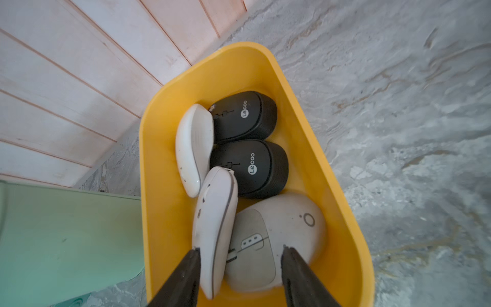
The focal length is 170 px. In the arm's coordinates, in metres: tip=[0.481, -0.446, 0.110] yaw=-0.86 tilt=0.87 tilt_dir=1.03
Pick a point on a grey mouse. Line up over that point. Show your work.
Grey mouse: at (287, 229)
Where the gripper would land: (260, 245)
Error right in the picture ≈ 0.020 m
Error up in the picture ≈ 0.011 m
Picture right, in the arm's axes = (cos(yaw), sin(yaw)) = (cos(-0.86), sin(-0.86)) = (0.652, -0.758)
Picture up, in the arm's axes = (-sin(yaw), cos(yaw)) = (0.758, 0.652)
Move = error right × picture right + error up × picture up = 0.020 × (0.652, -0.758) + 0.011 × (0.758, 0.652) = (0.021, -0.008) m
Goal = tip + move = (0.481, -0.446) + (0.021, -0.008) = (0.502, -0.454) m
Distance to move = √(0.021² + (-0.008)²) = 0.022 m
Already lined up (within 0.02 m)? 0.022 ≥ 0.02, so no
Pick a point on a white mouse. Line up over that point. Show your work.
White mouse: at (215, 225)
Where the gripper would land: (260, 245)
Error right in the picture ≈ -0.027 m
Error up in the picture ≈ 0.014 m
Picture right, in the arm's axes = (cos(yaw), sin(yaw)) = (cos(-0.86), sin(-0.86)) = (0.652, -0.758)
Picture up, in the arm's axes = (-sin(yaw), cos(yaw)) = (0.758, 0.652)
Move = error right × picture right + error up × picture up = -0.027 × (0.652, -0.758) + 0.014 × (0.758, 0.652) = (-0.007, 0.030) m
Goal = tip + move = (0.481, -0.446) + (-0.007, 0.030) = (0.474, -0.416) m
Distance to move = √((-0.007)² + 0.030²) = 0.031 m
Already lined up (within 0.02 m)? 0.031 ≥ 0.02, so no
